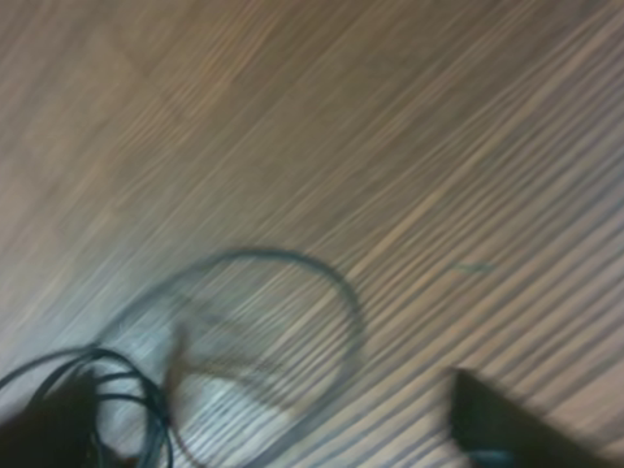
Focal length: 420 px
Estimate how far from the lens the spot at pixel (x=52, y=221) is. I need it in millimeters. 262 millimeters
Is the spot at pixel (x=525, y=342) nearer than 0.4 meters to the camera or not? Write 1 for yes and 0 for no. 1
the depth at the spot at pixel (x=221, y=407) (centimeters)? 23.2 centimeters
